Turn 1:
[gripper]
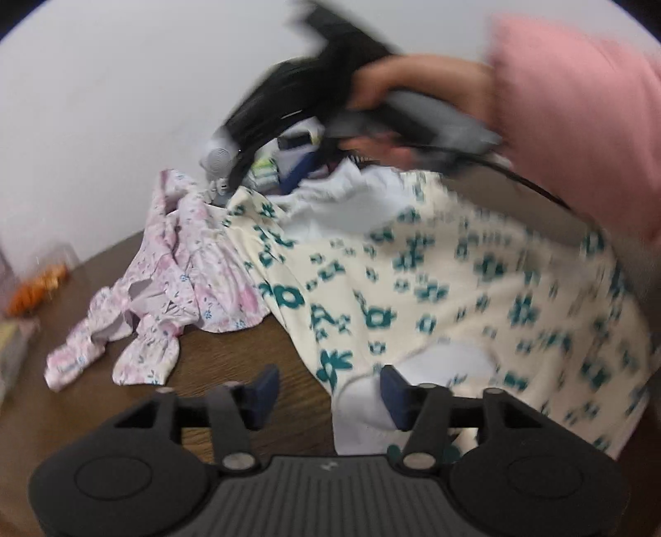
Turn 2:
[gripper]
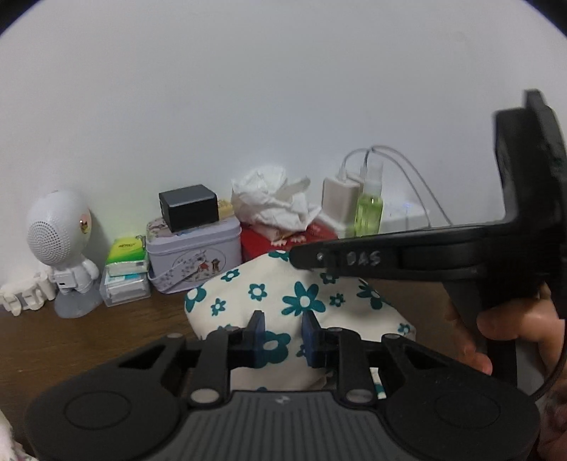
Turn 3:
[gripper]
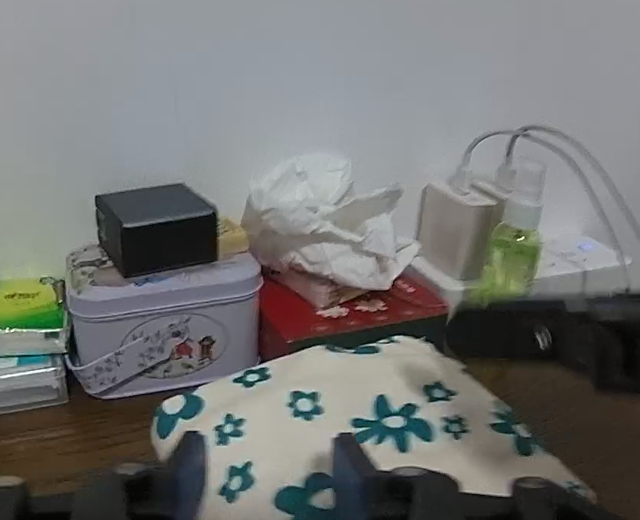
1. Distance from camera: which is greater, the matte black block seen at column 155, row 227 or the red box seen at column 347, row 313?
the red box
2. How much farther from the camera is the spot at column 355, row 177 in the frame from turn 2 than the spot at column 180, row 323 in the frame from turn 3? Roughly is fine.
50mm
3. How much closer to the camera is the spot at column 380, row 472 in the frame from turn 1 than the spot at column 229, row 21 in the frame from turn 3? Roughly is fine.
245mm
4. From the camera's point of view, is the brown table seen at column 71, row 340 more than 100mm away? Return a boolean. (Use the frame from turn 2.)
true
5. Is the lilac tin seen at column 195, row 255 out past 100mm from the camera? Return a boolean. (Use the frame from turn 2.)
true
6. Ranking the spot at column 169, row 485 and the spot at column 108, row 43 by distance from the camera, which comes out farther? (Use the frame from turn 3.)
the spot at column 108, row 43
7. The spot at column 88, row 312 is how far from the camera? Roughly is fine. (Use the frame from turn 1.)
350mm
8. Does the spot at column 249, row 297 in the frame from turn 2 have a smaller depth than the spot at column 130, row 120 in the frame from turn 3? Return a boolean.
true
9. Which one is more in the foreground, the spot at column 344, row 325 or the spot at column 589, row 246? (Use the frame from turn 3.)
the spot at column 344, row 325
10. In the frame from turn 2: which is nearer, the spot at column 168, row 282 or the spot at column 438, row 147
the spot at column 168, row 282
